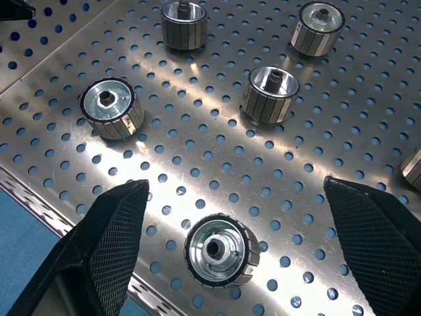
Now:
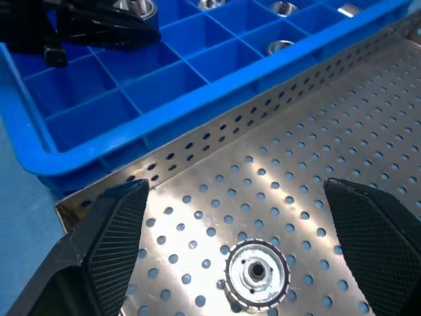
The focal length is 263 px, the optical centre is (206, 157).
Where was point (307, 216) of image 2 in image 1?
[166, 64]
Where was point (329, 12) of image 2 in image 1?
out of view
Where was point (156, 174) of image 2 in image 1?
[8, 58]
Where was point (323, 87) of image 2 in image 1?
out of view
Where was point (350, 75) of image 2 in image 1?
out of view
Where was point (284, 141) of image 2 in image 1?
[138, 9]
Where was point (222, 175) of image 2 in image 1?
[83, 51]
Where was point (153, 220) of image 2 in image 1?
[24, 102]
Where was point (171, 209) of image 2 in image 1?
[39, 90]
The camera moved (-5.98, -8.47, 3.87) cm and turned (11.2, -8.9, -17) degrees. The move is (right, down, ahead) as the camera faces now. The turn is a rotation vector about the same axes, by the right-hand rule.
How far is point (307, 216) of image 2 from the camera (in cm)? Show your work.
Same point in image 1: (166, 64)
Lens distortion: small
Corrected for the turn = (166, 64) rotated by (-11.2, 8.9, 17) degrees = (228, 117)
Disparity in y = 117 - 216 = -99 px
Pixels from centre = 117 - 157 = -40 px
Depth = (focal length × move down - pixels from centre × move ahead) / disparity = (263 × (-8.47) - (-40) × 3.87) / (-99) = (-2227.61 - (-154.8)) / (-99) = -2072.81 / (-99) = 20.9 cm
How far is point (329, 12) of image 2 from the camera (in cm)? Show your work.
Same point in image 1: out of view, so can't triangulate
Depth ≈ 29.3 cm
